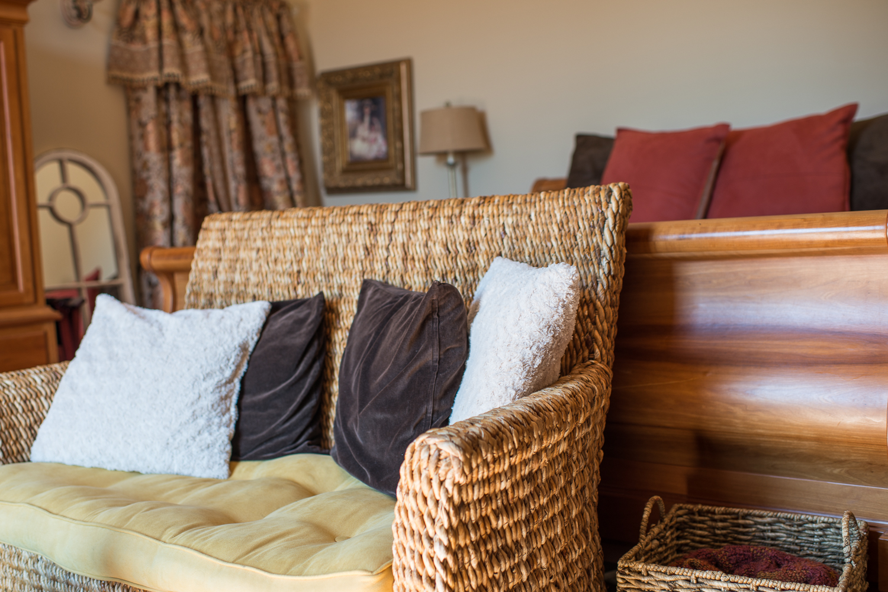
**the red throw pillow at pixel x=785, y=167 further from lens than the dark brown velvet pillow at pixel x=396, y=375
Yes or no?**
Yes.

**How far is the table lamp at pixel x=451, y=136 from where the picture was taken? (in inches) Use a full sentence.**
The camera is separated from the table lamp at pixel x=451, y=136 by 178.0 inches.

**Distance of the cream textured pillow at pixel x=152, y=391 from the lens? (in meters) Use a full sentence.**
Looking through the camera, the cream textured pillow at pixel x=152, y=391 is about 2.428 meters away.

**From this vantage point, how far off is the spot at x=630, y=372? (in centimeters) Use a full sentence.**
The camera sees the spot at x=630, y=372 at a depth of 238.7 centimeters.

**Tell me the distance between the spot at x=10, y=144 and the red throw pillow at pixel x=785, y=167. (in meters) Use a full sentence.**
The distance of the spot at x=10, y=144 from the red throw pillow at pixel x=785, y=167 is about 2.457 meters.

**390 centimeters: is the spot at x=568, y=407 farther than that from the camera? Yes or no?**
No.

